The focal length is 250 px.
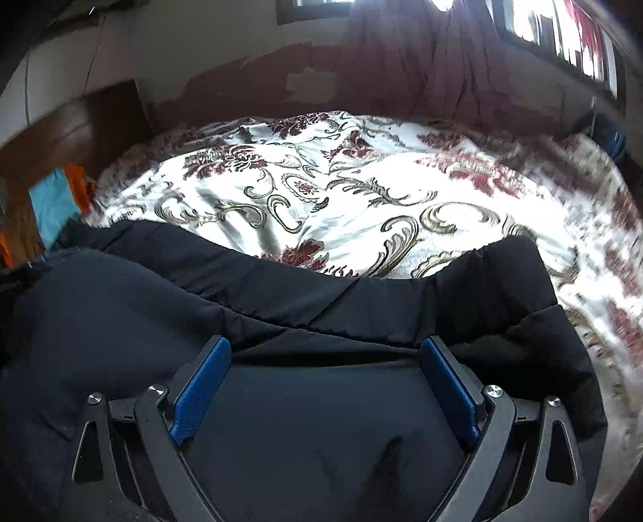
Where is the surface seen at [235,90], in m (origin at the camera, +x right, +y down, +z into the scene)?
(-0.390, -0.804, 0.836)

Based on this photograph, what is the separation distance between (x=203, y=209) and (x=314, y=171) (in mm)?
217

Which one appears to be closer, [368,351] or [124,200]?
[368,351]

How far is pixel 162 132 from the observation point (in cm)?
100.9

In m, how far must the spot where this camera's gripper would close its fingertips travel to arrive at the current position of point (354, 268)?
0.094

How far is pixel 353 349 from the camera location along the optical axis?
0.116 metres

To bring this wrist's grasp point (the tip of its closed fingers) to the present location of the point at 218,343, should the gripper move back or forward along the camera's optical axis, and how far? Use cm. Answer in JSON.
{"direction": "back", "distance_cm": 2.8}

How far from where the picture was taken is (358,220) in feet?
0.814

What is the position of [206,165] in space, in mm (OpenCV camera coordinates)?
(-200, -181, 362)

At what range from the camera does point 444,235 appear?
0.177 meters

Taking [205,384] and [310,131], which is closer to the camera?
[205,384]

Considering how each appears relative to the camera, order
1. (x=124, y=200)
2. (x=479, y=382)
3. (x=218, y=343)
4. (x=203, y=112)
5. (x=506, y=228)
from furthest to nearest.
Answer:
(x=203, y=112) > (x=124, y=200) > (x=506, y=228) > (x=218, y=343) > (x=479, y=382)

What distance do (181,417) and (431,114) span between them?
0.998 meters

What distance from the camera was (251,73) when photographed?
0.772 meters

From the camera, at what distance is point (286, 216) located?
320mm

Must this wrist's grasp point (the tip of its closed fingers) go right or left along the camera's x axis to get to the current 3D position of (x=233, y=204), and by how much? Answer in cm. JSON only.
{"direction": "left", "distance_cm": 12.0}

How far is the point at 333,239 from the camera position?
0.254 m

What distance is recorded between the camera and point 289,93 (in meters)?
0.820

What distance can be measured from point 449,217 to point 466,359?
132mm

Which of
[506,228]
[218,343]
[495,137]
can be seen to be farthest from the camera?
[495,137]

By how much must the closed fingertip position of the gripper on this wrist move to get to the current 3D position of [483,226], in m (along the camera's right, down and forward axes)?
(0.129, -0.073, 0.040)

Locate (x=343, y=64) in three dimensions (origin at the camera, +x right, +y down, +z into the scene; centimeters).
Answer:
(7.3, -76.3, 67.7)

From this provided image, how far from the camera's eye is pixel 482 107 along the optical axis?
610 mm

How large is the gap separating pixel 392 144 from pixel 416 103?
15.34 inches

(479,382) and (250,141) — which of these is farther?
(250,141)

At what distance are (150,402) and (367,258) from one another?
0.608ft

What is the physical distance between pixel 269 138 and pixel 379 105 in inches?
17.78
